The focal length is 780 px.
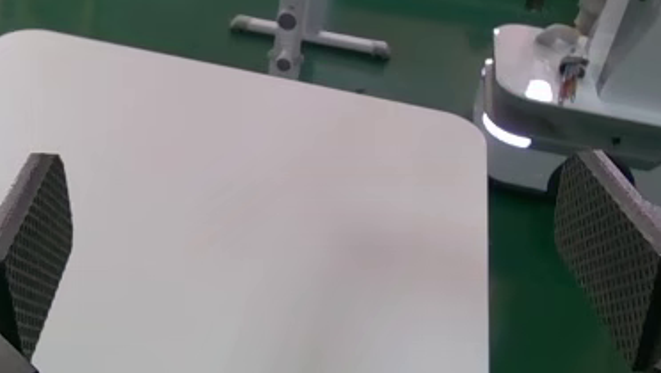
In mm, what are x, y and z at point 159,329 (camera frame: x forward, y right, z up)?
(609, -136, -112)

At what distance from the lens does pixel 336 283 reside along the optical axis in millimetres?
678

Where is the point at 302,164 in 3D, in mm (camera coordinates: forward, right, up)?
(808, -30, 24)

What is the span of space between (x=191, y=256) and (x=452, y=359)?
0.234 m

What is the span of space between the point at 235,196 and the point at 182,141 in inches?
4.10

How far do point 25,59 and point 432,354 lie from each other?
595 millimetres

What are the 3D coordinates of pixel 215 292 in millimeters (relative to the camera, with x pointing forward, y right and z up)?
(650, -97, -88)

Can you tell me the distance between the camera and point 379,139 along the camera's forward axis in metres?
0.861

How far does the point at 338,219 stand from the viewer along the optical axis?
0.744m

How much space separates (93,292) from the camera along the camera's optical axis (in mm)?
627

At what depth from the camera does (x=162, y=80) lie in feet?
2.943

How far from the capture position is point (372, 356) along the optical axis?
62.1 cm

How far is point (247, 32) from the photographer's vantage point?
2564 millimetres

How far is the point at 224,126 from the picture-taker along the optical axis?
83.9 cm

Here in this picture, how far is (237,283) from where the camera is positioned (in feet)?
2.169
